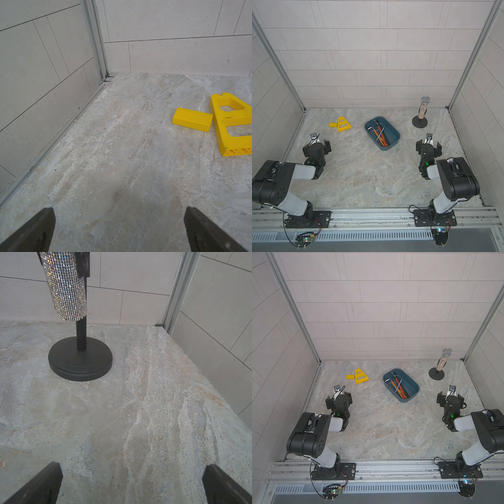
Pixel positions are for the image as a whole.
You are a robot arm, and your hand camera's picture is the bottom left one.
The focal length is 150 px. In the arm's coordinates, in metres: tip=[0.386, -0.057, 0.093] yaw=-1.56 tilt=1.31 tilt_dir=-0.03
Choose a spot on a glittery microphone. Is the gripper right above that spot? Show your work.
Glittery microphone: pixel (65, 282)
Going straight down, the gripper lands at: (121, 503)
Offset right in the image ≈ -0.086 m
Offset up in the image ≈ 0.159 m
Image right, in the arm's axes = (cos(yaw), sin(yaw)) = (cos(-1.56), sin(-1.56)) = (0.011, -1.000)
Image up, in the arm's axes = (-sin(yaw), cos(yaw)) = (1.000, 0.011)
Move = offset right × image right + offset up × image up = -0.086 × (0.011, -1.000) + 0.159 × (1.000, 0.011) = (0.158, 0.088) m
New position = tip + move = (0.386, -0.057) + (0.158, 0.088) = (0.544, 0.031) m
Distance to move = √(0.158² + 0.088²) = 0.181 m
Lined up (within 0.02 m)? 0.181 ≥ 0.02, so no
